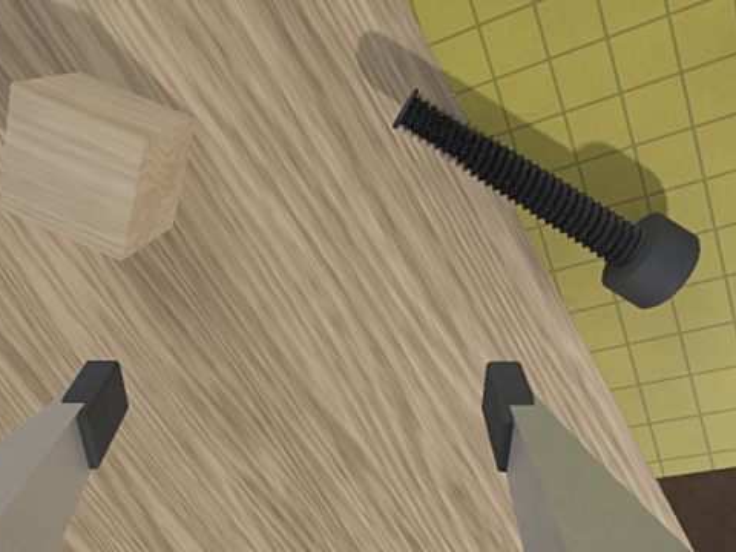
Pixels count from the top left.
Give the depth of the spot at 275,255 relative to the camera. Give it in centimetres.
I'd estimate 19.8 centimetres.
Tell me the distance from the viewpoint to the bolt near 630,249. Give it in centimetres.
16.0 centimetres from the camera.
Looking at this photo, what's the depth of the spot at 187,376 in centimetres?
22.3 centimetres.
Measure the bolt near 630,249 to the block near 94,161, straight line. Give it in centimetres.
Straight line: 13.9 centimetres.
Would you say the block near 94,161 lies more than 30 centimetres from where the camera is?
no
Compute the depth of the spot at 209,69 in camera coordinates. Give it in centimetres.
Roughly 18.0 centimetres.
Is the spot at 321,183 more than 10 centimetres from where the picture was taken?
yes
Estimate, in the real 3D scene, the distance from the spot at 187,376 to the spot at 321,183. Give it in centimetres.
Roughly 8.9 centimetres in a straight line.
